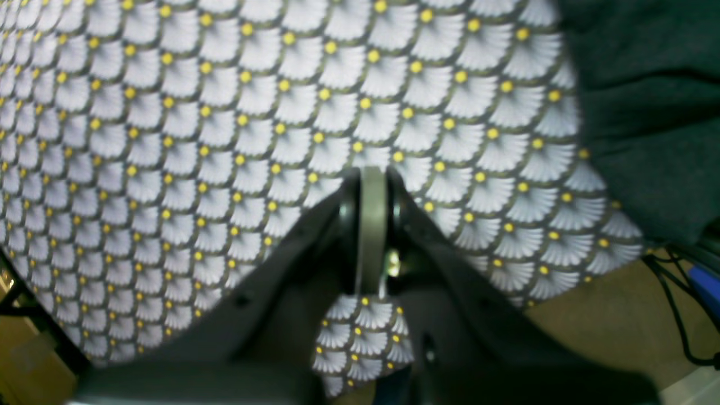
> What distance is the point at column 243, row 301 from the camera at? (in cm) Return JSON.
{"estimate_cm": 6}
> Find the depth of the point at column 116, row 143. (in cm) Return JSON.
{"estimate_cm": 23}
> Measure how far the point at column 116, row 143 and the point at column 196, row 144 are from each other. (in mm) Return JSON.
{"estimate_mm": 65}
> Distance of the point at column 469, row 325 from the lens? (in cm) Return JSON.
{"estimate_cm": 6}
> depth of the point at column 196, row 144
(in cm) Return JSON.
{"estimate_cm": 22}
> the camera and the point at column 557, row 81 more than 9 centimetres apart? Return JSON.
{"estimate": true}
